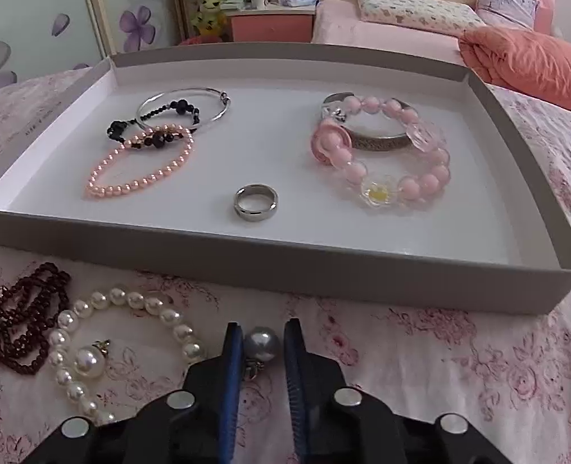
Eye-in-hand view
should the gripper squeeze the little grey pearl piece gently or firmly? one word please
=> gently
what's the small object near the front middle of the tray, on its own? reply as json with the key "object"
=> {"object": "silver ring"}
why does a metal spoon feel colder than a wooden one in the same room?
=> metal conducts heat away from your hand faster than wood does.
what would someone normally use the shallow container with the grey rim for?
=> holding small items
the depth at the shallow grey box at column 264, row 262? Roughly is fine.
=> 123 millimetres
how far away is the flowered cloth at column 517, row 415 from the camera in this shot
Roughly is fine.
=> 100 millimetres
